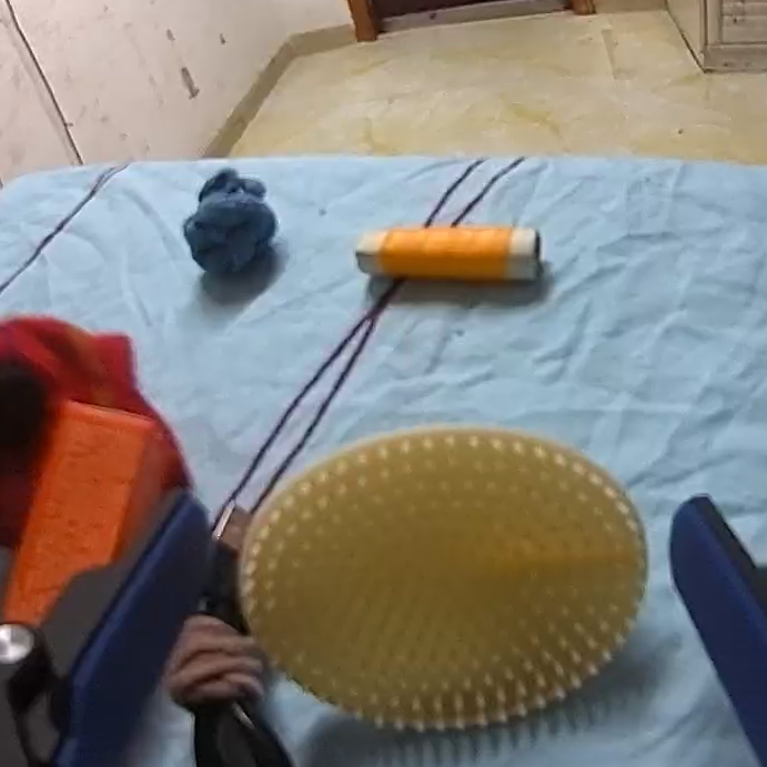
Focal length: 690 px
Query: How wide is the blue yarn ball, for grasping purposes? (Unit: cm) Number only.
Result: 3.0
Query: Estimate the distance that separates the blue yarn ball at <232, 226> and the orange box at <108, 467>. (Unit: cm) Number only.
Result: 11.5
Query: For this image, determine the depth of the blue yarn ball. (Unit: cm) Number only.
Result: 23.3
